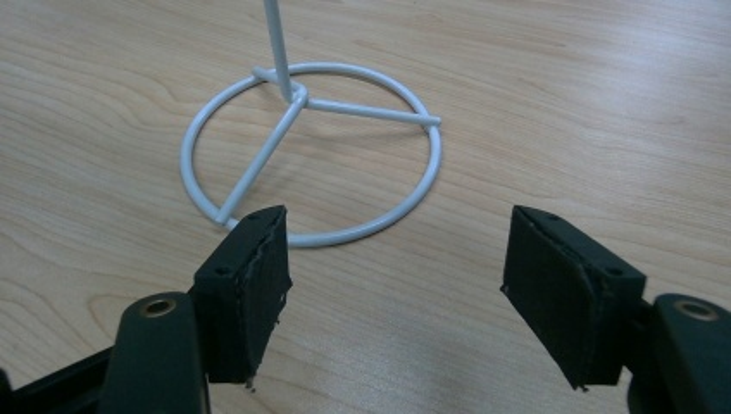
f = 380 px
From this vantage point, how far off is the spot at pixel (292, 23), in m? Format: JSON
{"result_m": 0.279}

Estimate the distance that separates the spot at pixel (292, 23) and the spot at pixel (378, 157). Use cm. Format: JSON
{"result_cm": 15.4}

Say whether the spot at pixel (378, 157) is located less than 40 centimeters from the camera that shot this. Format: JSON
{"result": true}

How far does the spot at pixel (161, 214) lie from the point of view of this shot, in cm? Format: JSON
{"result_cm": 16.9}

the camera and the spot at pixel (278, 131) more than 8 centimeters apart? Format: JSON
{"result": true}

